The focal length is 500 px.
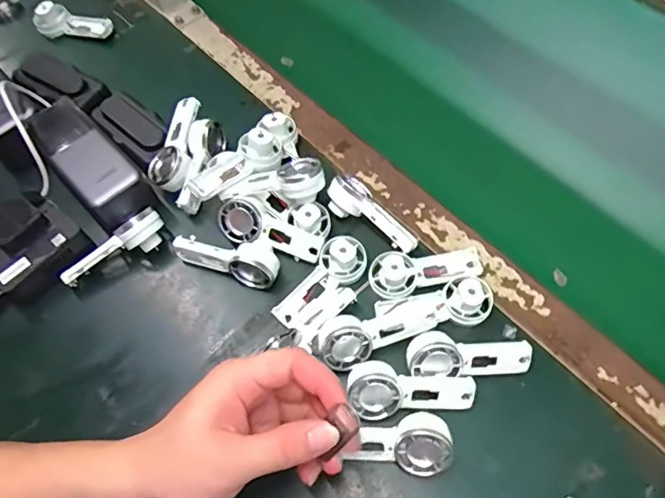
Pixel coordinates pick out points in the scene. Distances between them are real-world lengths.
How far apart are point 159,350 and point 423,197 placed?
0.879 feet

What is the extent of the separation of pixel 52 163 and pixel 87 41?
0.213m

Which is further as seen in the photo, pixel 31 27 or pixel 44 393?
pixel 31 27

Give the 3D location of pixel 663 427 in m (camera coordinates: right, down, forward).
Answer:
(0.244, 0.132, 0.372)

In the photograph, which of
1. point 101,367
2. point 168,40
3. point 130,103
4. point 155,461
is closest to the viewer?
point 155,461

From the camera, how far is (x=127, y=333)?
1.371 ft

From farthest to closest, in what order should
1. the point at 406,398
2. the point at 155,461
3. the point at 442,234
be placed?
the point at 442,234 > the point at 406,398 > the point at 155,461

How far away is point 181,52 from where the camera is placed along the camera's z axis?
579 millimetres

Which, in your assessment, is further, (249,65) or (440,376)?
(249,65)

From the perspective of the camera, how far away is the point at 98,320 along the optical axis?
1.396ft

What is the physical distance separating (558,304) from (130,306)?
0.362m

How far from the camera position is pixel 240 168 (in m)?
0.452

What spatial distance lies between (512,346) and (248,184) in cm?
25.4

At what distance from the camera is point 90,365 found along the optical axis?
0.406m

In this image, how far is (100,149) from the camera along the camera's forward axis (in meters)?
0.448

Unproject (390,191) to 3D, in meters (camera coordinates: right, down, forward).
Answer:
(0.055, -0.054, 0.478)

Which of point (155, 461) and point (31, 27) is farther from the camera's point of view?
point (31, 27)

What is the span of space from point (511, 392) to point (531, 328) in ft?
0.189

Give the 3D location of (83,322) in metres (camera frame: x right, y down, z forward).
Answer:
(-0.210, 0.062, 0.425)

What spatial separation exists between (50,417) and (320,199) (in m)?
0.276

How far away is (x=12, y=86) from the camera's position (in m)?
0.471

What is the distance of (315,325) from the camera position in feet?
1.296

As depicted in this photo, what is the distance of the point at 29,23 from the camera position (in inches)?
23.25
